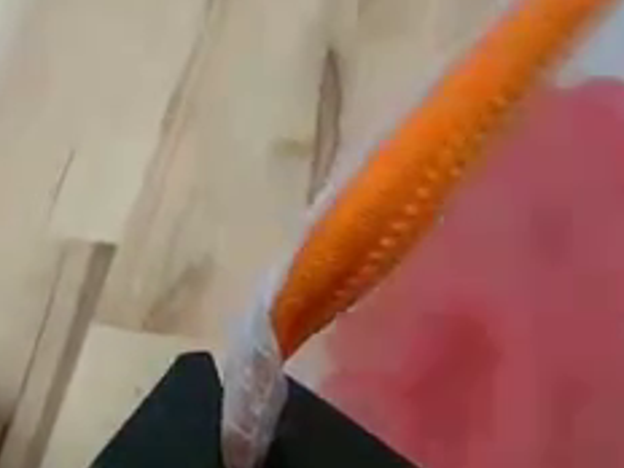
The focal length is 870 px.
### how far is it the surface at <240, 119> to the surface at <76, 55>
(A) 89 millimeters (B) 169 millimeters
(A) 89 millimeters

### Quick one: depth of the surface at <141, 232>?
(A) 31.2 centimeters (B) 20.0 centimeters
(A) 31.2 centimeters

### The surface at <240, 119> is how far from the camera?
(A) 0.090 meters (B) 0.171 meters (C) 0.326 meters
(C) 0.326 meters

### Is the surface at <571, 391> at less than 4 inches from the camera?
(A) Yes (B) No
(B) No

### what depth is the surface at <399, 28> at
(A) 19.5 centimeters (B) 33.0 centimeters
(B) 33.0 centimeters

